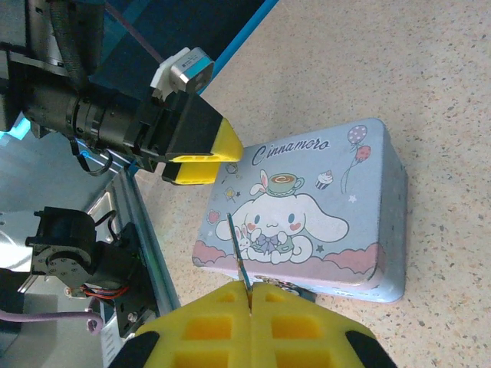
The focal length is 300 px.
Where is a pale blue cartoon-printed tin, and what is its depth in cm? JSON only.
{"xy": [314, 199], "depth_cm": 23.1}
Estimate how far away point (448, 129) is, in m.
0.268
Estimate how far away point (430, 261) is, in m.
0.229
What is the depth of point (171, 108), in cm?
25.8
